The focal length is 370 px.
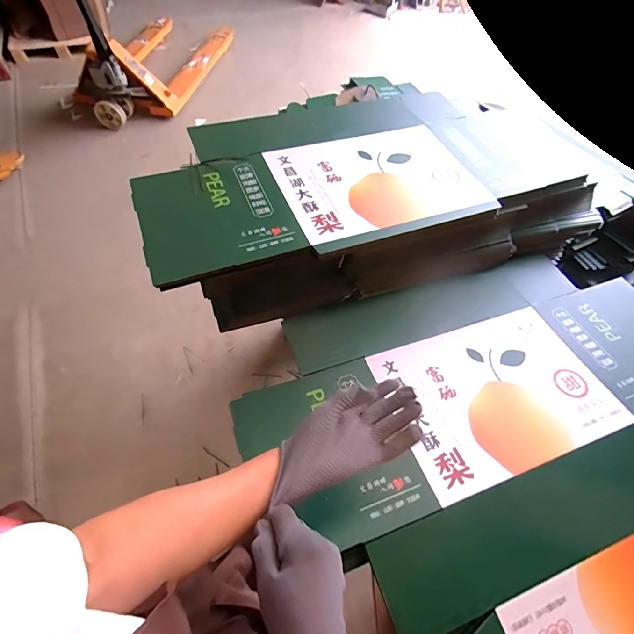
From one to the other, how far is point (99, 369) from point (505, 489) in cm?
154.8

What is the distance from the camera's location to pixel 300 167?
78.2 centimetres

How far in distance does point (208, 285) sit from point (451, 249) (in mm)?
514

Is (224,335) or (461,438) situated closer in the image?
(461,438)

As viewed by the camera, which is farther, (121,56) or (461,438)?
(121,56)

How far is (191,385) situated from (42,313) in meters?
0.816

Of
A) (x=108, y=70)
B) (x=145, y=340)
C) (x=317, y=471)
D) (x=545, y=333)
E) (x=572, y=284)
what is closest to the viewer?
(x=317, y=471)

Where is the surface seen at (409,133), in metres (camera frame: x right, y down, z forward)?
(0.218, -0.434, 0.867)

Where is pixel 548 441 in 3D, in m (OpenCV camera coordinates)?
(0.400, 0.215, 0.636)

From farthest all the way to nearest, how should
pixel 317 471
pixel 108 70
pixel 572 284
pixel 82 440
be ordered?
pixel 108 70
pixel 82 440
pixel 572 284
pixel 317 471

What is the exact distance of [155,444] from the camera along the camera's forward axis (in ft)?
4.426

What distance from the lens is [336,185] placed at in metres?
0.762

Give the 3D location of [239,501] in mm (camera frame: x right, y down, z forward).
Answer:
(-80, 191, 379)

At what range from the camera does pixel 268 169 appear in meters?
0.772

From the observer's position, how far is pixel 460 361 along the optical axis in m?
0.737

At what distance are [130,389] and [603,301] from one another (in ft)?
5.246

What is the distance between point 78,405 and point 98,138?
1.787 meters

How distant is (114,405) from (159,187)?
108.1 centimetres

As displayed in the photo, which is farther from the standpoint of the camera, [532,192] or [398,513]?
[532,192]

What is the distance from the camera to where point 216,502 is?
0.374 m

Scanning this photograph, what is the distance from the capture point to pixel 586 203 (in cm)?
91.1

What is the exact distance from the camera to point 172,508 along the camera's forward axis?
35.8 cm

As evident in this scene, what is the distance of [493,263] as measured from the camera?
0.874 meters
